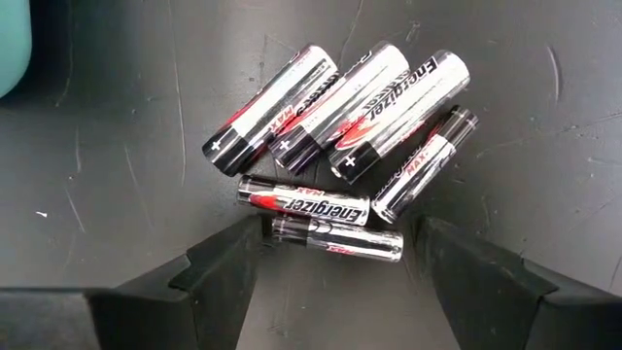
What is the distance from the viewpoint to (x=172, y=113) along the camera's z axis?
0.111m

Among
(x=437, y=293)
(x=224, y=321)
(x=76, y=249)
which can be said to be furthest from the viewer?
(x=76, y=249)

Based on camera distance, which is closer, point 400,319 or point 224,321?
point 224,321

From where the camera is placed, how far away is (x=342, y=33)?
4.24 inches

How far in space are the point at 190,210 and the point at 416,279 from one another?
0.086 metres

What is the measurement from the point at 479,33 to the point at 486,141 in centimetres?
3.7

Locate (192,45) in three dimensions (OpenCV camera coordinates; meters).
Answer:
(-0.042, -0.046, 0.109)

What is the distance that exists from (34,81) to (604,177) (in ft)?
0.674

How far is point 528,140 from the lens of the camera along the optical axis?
0.110m

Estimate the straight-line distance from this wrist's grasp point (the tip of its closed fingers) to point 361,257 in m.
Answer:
0.013

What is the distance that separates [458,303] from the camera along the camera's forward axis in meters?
0.084

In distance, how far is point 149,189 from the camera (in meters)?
0.113

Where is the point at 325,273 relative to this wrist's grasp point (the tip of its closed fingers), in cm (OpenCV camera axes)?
(-0.6, 1.6, 0.5)

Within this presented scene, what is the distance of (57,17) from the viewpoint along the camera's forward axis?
0.109 metres

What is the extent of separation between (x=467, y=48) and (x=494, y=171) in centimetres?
4.4

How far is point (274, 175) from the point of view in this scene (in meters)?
0.110

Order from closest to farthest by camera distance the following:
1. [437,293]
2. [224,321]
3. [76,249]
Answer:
[224,321] → [437,293] → [76,249]

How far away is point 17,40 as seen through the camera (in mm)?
99

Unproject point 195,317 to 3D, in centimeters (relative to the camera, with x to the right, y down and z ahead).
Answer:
(-2.3, 2.7, 6.1)

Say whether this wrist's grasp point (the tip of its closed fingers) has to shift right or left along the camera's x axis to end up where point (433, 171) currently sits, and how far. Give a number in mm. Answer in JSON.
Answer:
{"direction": "right", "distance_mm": 29}

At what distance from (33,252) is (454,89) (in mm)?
159

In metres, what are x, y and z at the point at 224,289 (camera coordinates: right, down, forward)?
(-0.021, 0.026, 0.074)

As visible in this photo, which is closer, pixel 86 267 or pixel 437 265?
pixel 437 265

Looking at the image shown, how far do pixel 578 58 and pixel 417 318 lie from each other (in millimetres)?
108

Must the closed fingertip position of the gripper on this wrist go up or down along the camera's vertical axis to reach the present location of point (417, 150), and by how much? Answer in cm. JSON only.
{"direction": "up", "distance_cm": 2.8}

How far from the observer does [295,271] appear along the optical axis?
4.51 inches
